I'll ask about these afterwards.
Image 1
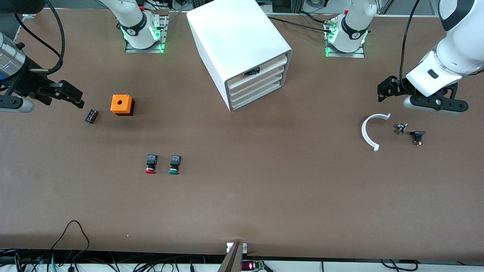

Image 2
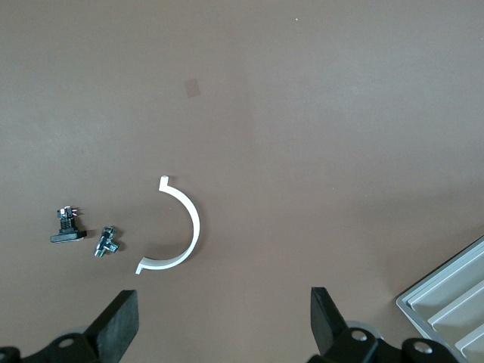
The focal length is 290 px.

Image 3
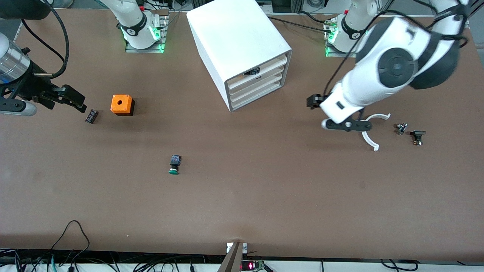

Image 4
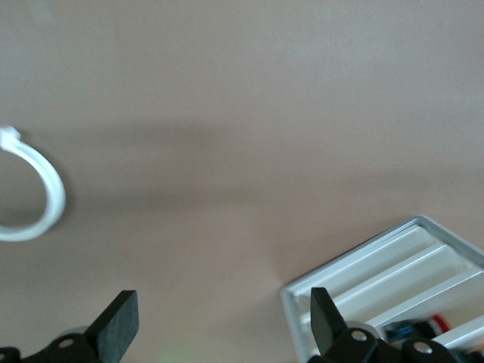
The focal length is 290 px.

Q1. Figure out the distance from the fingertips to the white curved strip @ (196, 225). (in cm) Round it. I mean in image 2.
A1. 39 centimetres

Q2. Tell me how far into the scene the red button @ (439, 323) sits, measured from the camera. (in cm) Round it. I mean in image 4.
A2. 37 centimetres

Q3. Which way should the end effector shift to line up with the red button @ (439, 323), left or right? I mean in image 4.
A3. right

